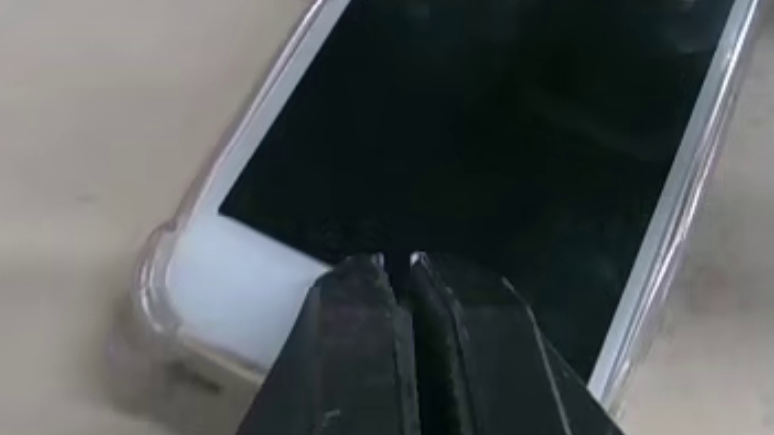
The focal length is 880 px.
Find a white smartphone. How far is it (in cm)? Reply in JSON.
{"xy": [501, 91], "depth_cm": 12.2}
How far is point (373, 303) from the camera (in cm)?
8.2
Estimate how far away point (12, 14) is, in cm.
13.3
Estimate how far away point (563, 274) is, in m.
0.111
